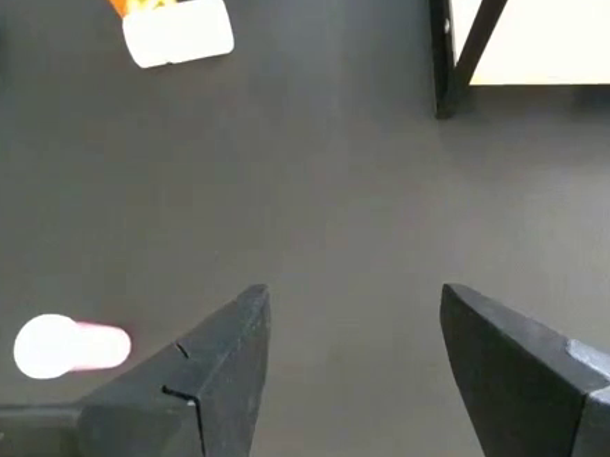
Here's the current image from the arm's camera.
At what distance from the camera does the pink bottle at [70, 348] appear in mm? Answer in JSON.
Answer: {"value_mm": 197}
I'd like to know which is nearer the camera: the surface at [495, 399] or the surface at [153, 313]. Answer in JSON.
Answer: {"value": "surface at [495, 399]"}
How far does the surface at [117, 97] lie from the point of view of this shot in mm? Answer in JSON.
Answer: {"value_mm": 299}
